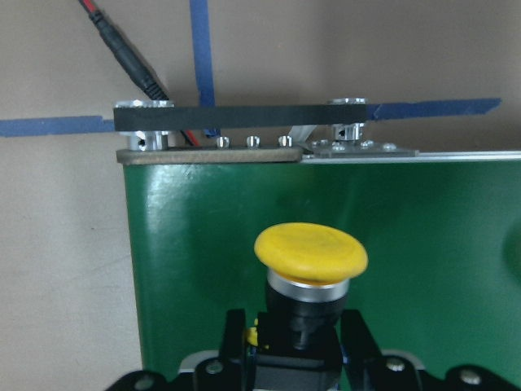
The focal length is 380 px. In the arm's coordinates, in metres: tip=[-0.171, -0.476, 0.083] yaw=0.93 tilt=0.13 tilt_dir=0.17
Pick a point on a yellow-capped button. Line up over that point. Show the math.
Yellow-capped button: pixel (315, 254)
Where the gripper would land: (292, 332)
Offset right in the image ≈ 0.005 m
Offset up in the image ≈ 0.044 m
Image right, in the arm's axes = (cos(yaw), sin(yaw)) = (cos(0.93), sin(0.93)) = (0.598, 0.802)
Image up, in the arm's axes = (-sin(yaw), cos(yaw)) = (-0.802, 0.598)
Move = offset right · image right + offset up · image up = 0.005 · (0.598, 0.802) + 0.044 · (-0.802, 0.598) = (-0.032, 0.030) m
New position = tip + move = (-0.171, -0.476) + (-0.032, 0.030) = (-0.203, -0.446) m
Length of the move = √((-0.032)² + 0.030²) = 0.044 m
Lined up before the move (within 0.02 m)? 0.044 ≥ 0.02, so no
